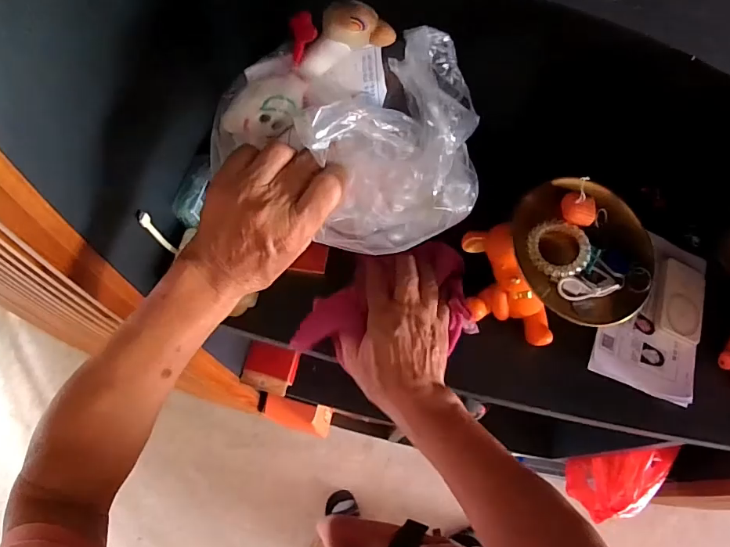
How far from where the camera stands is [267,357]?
0.880 m

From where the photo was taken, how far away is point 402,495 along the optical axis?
1.416 meters

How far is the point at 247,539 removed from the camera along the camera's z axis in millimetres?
1304

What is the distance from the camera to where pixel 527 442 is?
875 millimetres

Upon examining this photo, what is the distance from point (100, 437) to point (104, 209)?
0.673 feet

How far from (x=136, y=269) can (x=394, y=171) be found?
0.963 feet

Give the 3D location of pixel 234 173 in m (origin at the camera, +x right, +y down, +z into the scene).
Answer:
(-0.088, -0.069, 0.314)

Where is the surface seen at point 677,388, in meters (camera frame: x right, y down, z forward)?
(0.370, 0.133, 0.470)

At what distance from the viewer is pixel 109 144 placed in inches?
14.83

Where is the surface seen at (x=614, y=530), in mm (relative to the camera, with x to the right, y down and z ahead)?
(788, 807, 1210)

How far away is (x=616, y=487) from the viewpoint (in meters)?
0.655

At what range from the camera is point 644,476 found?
2.176 ft

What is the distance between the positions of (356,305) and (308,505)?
1.128 meters

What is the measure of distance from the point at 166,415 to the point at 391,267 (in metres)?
1.164

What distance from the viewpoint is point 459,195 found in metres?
0.340

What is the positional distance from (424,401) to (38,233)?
1.157 feet

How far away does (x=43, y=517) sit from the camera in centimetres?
23.7
